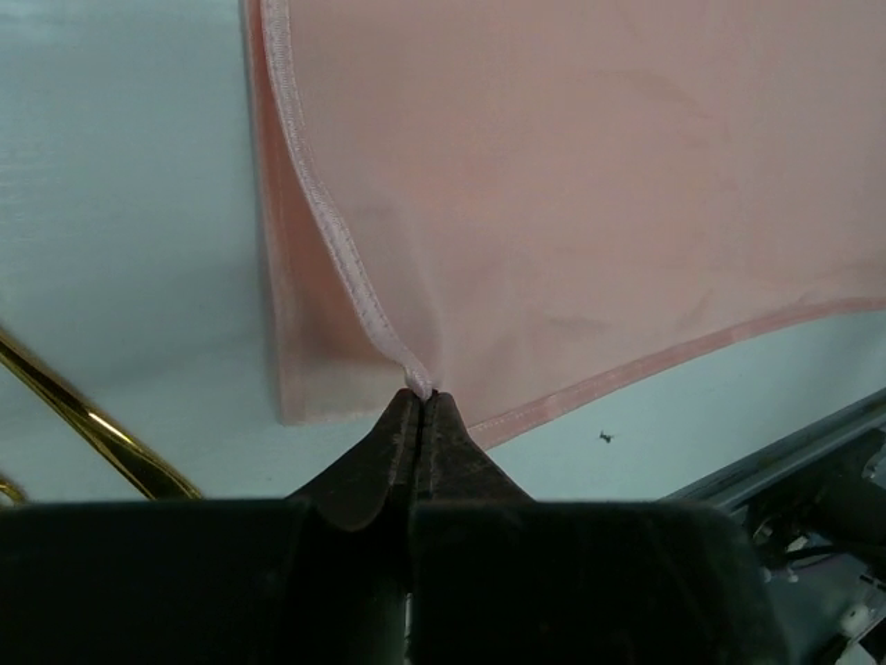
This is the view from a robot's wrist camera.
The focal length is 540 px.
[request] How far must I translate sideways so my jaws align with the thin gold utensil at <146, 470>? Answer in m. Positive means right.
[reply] -0.089
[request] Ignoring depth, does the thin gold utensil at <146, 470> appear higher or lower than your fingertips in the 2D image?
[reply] Lower.
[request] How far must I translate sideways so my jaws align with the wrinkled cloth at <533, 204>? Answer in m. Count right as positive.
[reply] 0.039
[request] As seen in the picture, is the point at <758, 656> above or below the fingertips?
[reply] Below.
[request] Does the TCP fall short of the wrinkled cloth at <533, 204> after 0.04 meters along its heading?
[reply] Yes.
